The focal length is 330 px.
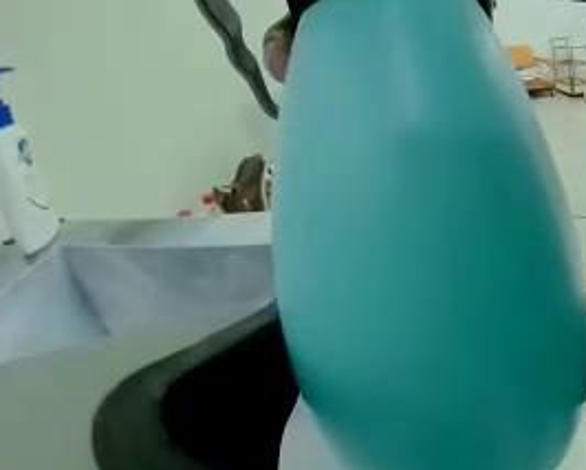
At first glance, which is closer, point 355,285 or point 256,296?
point 355,285

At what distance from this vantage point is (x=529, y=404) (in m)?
0.063

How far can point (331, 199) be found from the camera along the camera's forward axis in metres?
0.068

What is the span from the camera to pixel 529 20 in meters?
2.846

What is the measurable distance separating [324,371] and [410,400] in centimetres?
2.2

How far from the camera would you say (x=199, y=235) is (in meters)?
0.306

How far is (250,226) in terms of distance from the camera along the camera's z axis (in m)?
0.297

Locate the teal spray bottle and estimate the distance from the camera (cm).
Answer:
[428,237], 5.8 cm

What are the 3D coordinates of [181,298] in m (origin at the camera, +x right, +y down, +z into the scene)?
(-0.100, 0.058, 0.330)

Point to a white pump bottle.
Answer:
(7, 157)

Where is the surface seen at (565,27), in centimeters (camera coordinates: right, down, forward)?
(327.8, -256.6, 264.8)

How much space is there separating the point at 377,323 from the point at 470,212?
29 mm

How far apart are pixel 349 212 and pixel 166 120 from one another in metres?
1.057

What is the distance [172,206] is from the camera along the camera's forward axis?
3.428 feet

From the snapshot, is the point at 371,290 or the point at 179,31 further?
the point at 179,31

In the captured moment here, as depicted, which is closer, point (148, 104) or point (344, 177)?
point (344, 177)

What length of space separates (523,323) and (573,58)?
15.955 ft

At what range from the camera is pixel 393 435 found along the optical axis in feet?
0.255

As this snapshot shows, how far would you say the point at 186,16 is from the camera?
39.71 inches
